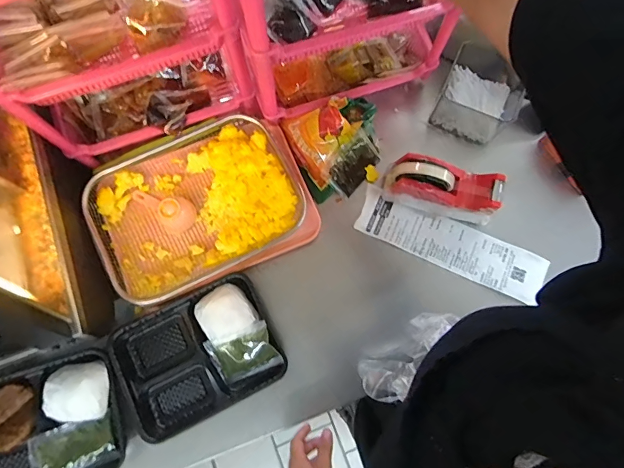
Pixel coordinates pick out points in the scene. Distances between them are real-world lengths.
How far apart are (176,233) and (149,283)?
0.086m

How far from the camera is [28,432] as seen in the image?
0.534 m

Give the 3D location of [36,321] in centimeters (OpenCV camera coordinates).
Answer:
(-28.8, 9.2, 42.0)

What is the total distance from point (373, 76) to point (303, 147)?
16.6 centimetres

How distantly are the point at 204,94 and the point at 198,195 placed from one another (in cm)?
17.0

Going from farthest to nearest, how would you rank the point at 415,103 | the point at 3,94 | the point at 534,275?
the point at 415,103 → the point at 534,275 → the point at 3,94

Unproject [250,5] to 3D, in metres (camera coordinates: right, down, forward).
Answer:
(-0.064, -0.238, 0.418)

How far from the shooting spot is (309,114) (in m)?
0.621

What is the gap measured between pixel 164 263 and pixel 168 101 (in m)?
0.250

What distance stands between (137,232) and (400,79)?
481 mm

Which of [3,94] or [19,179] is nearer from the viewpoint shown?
[3,94]

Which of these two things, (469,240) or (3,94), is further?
(469,240)

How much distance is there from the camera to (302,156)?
635mm

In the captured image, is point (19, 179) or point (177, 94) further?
point (177, 94)

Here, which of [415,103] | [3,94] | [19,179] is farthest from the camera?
[415,103]

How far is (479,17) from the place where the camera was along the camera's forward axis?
0.890 ft

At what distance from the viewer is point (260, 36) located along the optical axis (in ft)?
1.493

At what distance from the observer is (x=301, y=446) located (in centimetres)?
50.9

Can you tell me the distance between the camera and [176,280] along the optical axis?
590 millimetres

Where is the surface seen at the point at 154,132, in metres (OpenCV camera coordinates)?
(-0.241, -0.155, 0.612)

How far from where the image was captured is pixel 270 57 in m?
0.494

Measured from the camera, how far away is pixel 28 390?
1.823 ft

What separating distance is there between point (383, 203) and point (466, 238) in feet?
0.463
